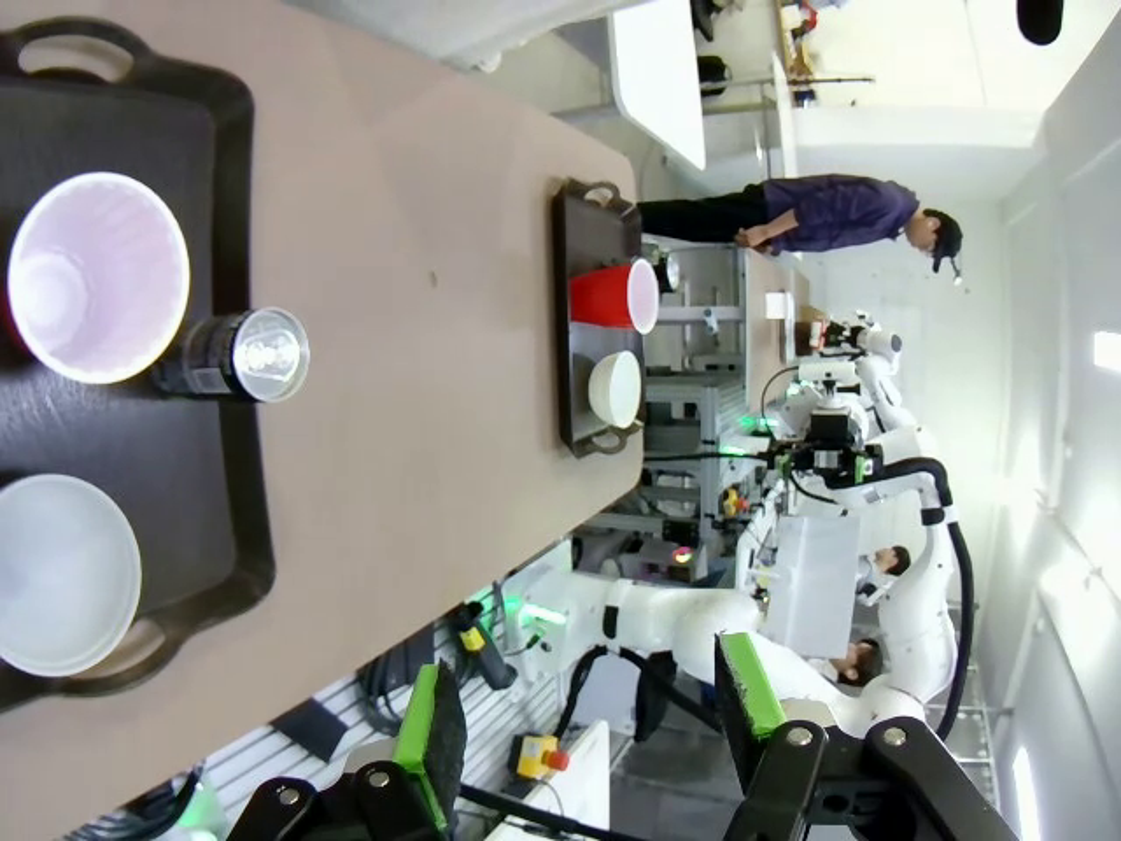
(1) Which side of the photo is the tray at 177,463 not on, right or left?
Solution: Right
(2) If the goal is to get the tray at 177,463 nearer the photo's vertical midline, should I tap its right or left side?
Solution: Left
